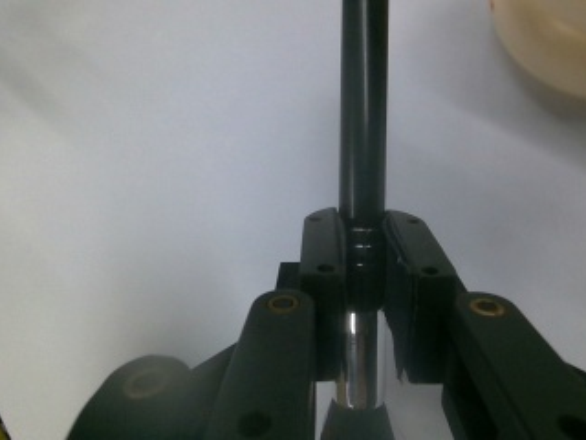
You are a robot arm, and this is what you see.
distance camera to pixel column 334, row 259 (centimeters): 7
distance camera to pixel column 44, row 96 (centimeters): 26
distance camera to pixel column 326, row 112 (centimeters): 18
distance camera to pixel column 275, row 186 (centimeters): 18
